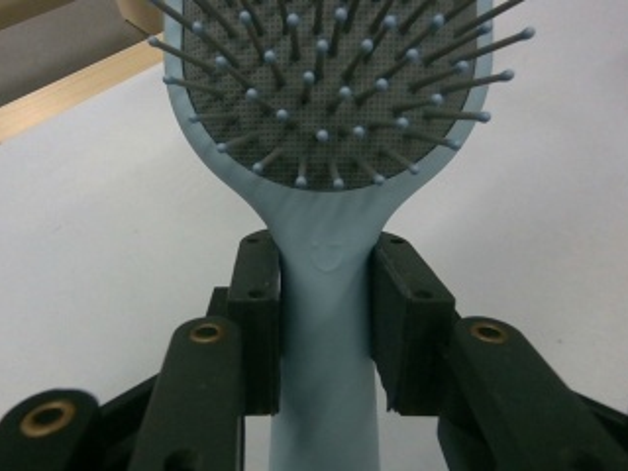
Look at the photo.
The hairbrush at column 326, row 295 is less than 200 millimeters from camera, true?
yes
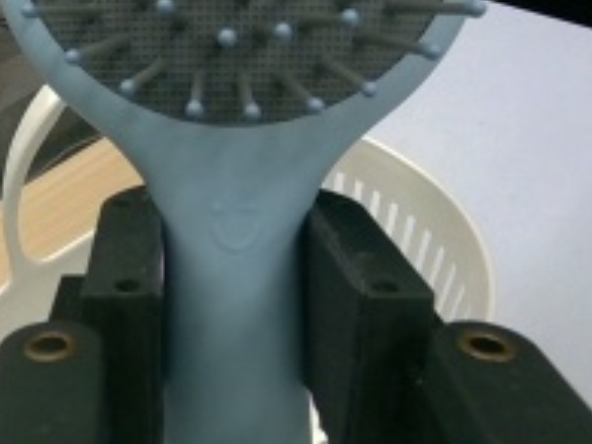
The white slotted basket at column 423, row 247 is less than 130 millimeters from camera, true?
no
